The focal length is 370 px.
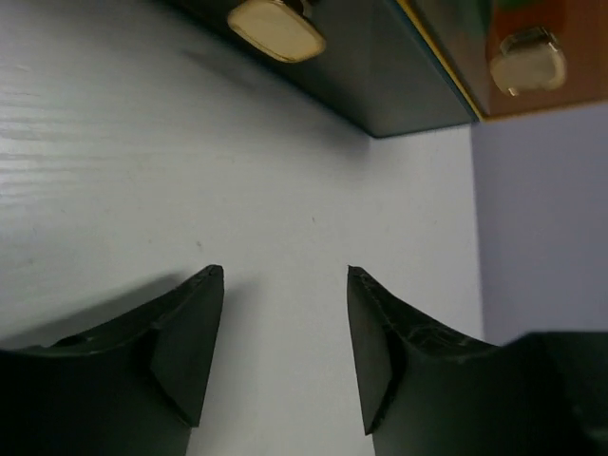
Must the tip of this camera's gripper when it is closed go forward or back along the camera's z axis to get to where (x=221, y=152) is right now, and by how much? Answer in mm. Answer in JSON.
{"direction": "forward", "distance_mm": 34}

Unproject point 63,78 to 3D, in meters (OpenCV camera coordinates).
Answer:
(-0.081, -0.053, 0.128)

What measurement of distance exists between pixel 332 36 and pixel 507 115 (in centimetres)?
13.6

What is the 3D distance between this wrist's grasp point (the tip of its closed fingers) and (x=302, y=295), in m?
0.09

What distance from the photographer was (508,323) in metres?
0.62

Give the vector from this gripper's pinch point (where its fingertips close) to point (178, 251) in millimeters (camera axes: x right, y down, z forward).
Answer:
(-47, -8, 14)

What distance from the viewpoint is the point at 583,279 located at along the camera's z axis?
1.827ft

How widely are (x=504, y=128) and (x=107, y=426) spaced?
660 mm

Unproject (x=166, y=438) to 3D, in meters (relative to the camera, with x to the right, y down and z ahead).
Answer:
(-0.031, 0.050, 0.089)

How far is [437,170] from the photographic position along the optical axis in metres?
0.44

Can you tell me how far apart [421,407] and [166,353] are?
5.8cm

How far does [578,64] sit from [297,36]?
0.13 metres

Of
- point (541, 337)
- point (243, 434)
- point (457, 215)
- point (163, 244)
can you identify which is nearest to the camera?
point (541, 337)

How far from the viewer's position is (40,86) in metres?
0.12

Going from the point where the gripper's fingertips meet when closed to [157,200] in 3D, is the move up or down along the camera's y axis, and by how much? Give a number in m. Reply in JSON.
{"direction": "up", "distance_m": 0.030}

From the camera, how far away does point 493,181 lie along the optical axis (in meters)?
0.60

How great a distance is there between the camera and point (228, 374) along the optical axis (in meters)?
0.18

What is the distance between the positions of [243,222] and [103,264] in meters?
0.07

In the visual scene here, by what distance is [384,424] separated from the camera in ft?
0.28

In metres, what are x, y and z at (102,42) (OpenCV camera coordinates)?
(-0.073, -0.071, 0.138)

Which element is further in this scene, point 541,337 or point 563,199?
point 563,199

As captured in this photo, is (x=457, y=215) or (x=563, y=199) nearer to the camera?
(x=457, y=215)

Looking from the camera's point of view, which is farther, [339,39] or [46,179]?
[339,39]

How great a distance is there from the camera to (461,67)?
186mm

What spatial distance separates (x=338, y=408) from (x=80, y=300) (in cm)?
19.7

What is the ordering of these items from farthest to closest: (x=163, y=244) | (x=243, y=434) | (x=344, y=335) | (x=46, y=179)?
(x=344, y=335), (x=243, y=434), (x=163, y=244), (x=46, y=179)

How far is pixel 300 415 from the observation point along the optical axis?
229mm
